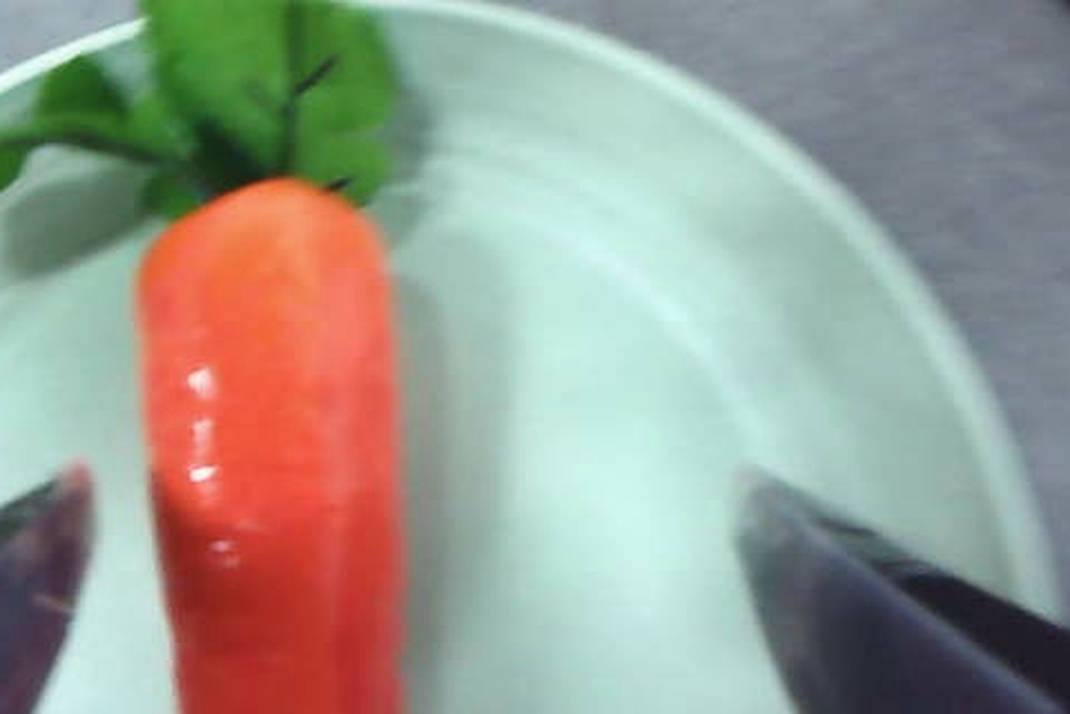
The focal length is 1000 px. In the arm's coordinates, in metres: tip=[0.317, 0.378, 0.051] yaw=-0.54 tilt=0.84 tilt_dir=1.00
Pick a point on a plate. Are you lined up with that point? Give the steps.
Plate: pixel (647, 304)
Spot straight below the gripper: (414, 514)
Offset right in the picture ≈ 0.043 m
Offset up in the picture ≈ 0.047 m
Picture right, in the arm's axes = (cos(yaw), sin(yaw)) = (cos(-0.54), sin(-0.54)) = (0.858, -0.514)
Picture up, in the arm's axes = (-sin(yaw), cos(yaw)) = (0.514, 0.858)
Move = offset right * picture right + offset up * picture up = 0.043 * (0.858, -0.514) + 0.047 * (0.514, 0.858) = (0.061, 0.018) m
Goal = tip + move = (0.317, 0.378) + (0.061, 0.018) = (0.378, 0.396) m
Length of the move = sqrt(0.061^2 + 0.018^2) = 0.064 m
Lined up (within 0.02 m)? 0.064 >= 0.02, so no
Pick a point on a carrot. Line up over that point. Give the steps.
Carrot: pixel (264, 293)
Spot straight below the gripper: (414, 514)
Offset right in the picture ≈ -0.023 m
Offset up in the picture ≈ 0.026 m
Picture right, in the arm's axes = (cos(yaw), sin(yaw)) = (cos(-0.54), sin(-0.54)) = (0.858, -0.514)
Picture up, in the arm's axes = (-sin(yaw), cos(yaw)) = (0.514, 0.858)
Move = offset right * picture right + offset up * picture up = -0.023 * (0.858, -0.514) + 0.026 * (0.514, 0.858) = (-0.006, 0.034) m
Goal = tip + move = (0.317, 0.378) + (-0.006, 0.034) = (0.311, 0.412) m
Length of the move = sqrt((-0.006)^2 + 0.034^2) = 0.035 m
Lined up before moving (within 0.02 m)? 0.035 >= 0.02, so no
